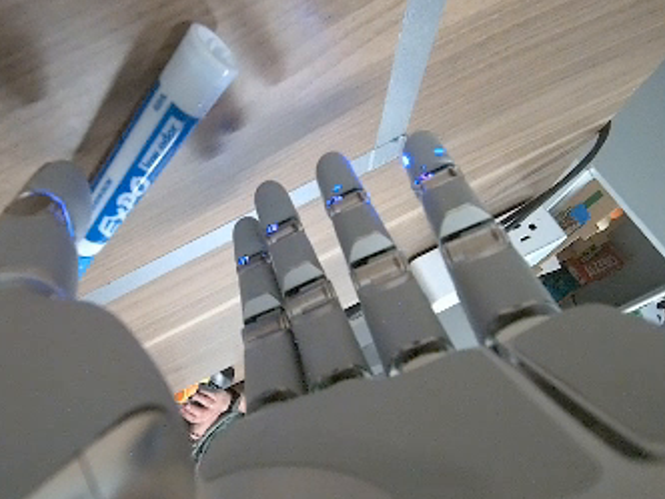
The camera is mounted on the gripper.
Query: What's the range from the camera to the spot at pixel column 135, row 199? In meters, please. Answer in a sentence.
Result: The z-distance from the camera to the spot at pixel column 135, row 199 is 0.154 m.
Query: Find the real distance, not the image one, between the spot at pixel column 221, row 283 and the spot at pixel column 135, row 113. In meters, please. Answer in a sentence.
Result: The spot at pixel column 221, row 283 and the spot at pixel column 135, row 113 sit about 0.161 m from each other.
Query: Checking: how far is the spot at pixel column 157, row 199 from my camera right now? In meters, please. Answer in a sentence.
Result: From where the picture was taken, the spot at pixel column 157, row 199 is about 0.185 m away.
Query: So how far away from us is the spot at pixel column 501, row 203 in this picture? In meters, please. Answer in a sentence.
Result: Seen from the camera, the spot at pixel column 501, row 203 lies at a depth of 0.476 m.
